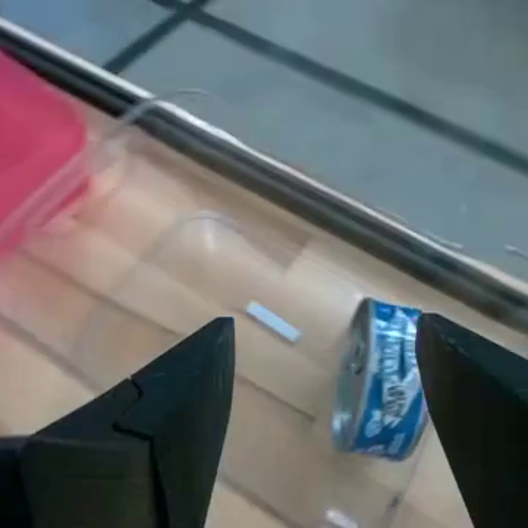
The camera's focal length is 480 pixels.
The left-right offset of the blue-labelled can with respect to the end effector is 0.03 m right.
The forward distance from the fingertips along the approach axis to the blue-labelled can is 0.09 m.
